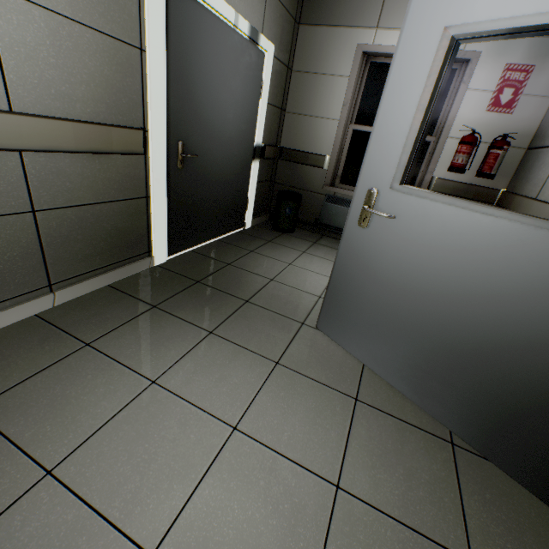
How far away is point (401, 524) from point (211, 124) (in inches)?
122

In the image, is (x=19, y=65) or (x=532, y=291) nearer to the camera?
(x=532, y=291)

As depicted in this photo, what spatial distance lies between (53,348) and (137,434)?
772mm

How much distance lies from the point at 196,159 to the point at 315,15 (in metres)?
2.65

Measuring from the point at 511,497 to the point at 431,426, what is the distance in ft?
1.23

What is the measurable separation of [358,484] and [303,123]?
4160 mm

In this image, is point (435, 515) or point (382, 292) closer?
point (435, 515)

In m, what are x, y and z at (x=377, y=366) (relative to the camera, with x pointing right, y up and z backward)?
(0.64, -0.58, -1.72)

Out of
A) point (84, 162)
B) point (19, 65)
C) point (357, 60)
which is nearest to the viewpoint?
point (19, 65)

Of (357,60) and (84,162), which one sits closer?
(84,162)

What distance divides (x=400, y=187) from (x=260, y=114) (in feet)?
8.60

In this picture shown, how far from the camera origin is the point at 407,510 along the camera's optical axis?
1.11 metres

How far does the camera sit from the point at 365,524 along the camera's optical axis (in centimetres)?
104

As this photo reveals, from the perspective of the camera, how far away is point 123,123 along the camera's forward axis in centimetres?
189

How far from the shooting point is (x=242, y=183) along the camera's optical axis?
3539 millimetres

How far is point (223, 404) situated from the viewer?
1.40 metres

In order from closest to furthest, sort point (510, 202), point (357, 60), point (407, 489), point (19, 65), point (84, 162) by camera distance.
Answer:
point (407, 489) → point (19, 65) → point (84, 162) → point (510, 202) → point (357, 60)

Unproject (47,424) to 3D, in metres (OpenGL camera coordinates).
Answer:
(-0.97, -0.64, -1.17)

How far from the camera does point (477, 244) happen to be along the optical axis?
1218 millimetres

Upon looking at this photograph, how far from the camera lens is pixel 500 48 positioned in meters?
2.92

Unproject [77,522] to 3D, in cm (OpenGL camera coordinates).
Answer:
(-66, -83, -91)

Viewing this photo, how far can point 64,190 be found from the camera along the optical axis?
1688 mm

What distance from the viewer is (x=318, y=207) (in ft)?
14.1
